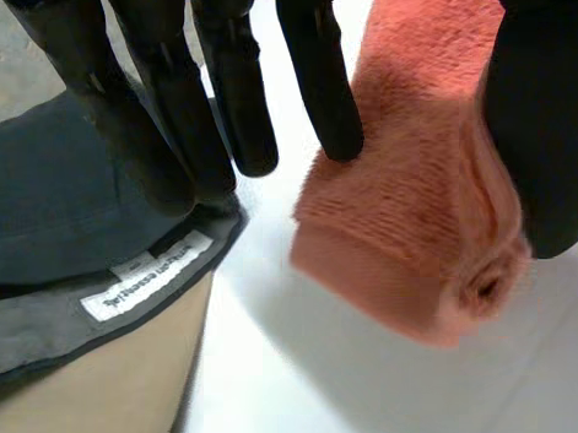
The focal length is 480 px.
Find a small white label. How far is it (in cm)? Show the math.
Position in the image: (147, 277)
Opposite edges: (87, 311), (205, 235)
Apparent size = sqrt((205 - 87)**2 + (311 - 235)**2) = 140 px
Actual size ~ 7.0 cm
Distance = focal length * actual size / apparent size = 480 * 7.0 / 140 = 24.0 cm
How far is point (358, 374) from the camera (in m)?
0.173
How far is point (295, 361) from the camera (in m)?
0.190
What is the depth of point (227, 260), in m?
0.246
